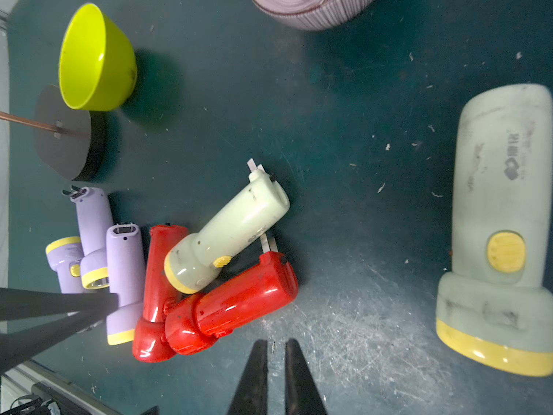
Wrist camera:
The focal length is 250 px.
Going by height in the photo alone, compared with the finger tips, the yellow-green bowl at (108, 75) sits higher.
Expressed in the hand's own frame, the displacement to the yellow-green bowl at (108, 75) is 19.1cm left, 9.5cm up and 25.3cm forward.
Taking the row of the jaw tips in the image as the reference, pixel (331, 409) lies below it.
